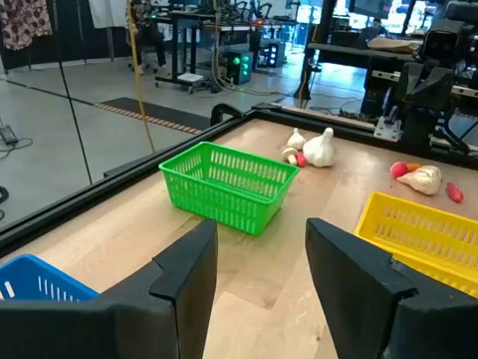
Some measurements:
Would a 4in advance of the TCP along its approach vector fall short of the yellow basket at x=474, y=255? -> Yes
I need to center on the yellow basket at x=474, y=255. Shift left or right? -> right
